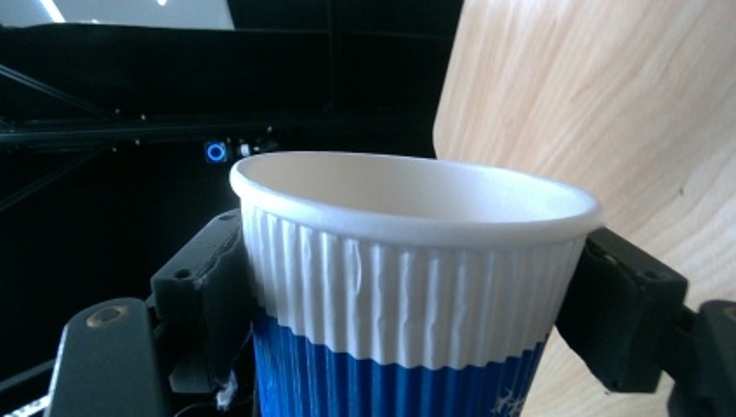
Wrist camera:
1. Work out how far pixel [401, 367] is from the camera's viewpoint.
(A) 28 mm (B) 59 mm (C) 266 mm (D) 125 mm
(B) 59 mm
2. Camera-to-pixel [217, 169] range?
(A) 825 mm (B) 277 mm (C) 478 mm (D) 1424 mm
(D) 1424 mm
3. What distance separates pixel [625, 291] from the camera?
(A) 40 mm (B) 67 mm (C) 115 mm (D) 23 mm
(B) 67 mm
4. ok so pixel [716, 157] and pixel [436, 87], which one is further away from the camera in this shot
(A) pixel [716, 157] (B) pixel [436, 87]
(B) pixel [436, 87]
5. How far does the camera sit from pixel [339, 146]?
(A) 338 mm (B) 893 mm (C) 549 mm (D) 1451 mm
(D) 1451 mm
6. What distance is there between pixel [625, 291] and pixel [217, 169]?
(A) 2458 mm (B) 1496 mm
(B) 1496 mm
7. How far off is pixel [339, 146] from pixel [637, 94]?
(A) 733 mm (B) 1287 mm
(B) 1287 mm
